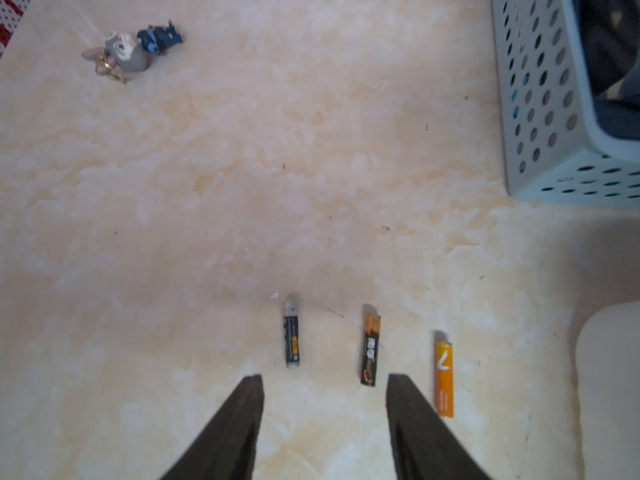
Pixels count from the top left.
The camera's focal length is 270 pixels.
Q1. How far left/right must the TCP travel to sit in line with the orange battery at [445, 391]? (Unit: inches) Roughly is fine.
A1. 3 right

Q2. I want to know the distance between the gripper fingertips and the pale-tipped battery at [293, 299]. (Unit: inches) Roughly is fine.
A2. 4

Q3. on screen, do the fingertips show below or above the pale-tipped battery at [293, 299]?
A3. below

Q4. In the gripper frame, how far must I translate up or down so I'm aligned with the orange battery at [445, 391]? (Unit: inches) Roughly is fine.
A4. 3 down

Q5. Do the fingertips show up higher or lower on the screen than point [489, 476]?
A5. higher

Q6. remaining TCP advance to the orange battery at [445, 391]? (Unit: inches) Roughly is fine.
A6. 2

